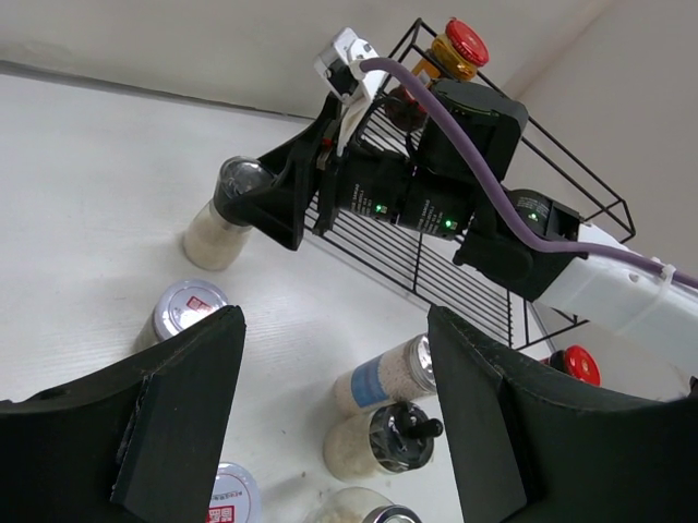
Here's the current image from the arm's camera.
[INFO] the jar at (388,440) lateral offset from jaws: 3.9 cm to the right
[INFO] range to the jar at (388,440): 38.0 cm
